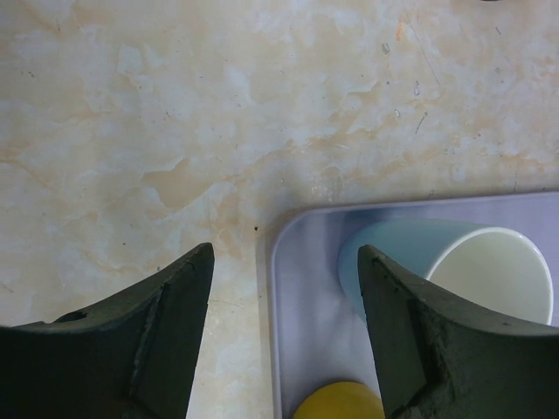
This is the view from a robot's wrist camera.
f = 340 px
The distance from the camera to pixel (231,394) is 24 centimeters.
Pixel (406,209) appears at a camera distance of 25 centimeters.
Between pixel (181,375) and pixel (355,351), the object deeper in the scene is pixel (355,351).
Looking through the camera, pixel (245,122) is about 22 centimeters away.
